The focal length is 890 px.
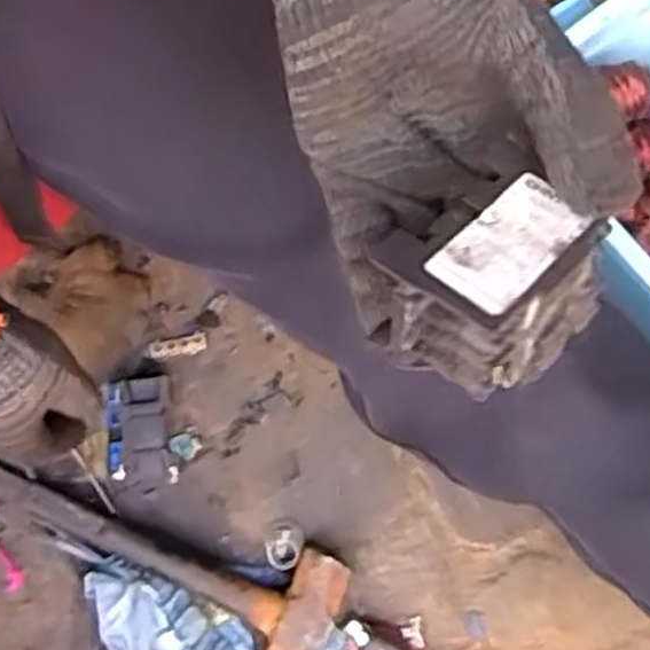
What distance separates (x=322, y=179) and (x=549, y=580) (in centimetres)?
46.1

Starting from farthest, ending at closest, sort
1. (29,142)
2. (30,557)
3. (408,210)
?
(30,557)
(29,142)
(408,210)

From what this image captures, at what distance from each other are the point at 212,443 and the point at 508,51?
1.561ft

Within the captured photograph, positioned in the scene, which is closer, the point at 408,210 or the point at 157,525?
the point at 408,210

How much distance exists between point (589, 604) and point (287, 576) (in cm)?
21.3

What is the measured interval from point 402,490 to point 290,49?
0.455 meters

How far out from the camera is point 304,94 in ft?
0.995

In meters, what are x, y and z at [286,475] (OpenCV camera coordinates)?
(-0.032, 0.106, 0.685)

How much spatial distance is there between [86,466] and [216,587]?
0.128 meters

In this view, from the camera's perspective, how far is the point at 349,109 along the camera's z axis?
298 mm

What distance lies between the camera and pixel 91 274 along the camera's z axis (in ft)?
2.250

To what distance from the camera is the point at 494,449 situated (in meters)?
0.476

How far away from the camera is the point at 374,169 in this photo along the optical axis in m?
0.313

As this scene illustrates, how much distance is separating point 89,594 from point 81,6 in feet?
1.300

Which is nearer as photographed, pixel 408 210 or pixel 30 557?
pixel 408 210

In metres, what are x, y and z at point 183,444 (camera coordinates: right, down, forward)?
(-0.109, 0.086, 0.688)

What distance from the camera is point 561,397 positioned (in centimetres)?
45.4

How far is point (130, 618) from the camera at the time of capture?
632mm

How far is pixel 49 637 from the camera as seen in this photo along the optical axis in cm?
64.4

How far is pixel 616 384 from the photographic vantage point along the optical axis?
475 millimetres

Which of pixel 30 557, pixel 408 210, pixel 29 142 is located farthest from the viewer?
pixel 30 557

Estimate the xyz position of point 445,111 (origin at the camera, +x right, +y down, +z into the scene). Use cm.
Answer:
(4.0, -7.4, 30.2)
